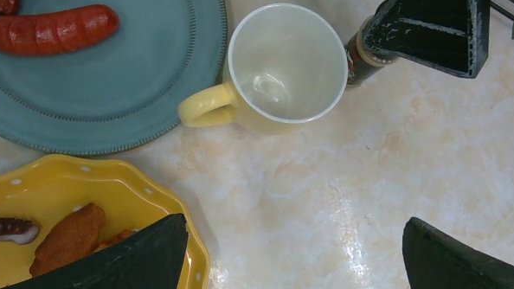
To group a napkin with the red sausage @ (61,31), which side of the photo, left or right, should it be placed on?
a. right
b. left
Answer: b. left
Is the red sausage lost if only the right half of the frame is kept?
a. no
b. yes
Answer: b. yes
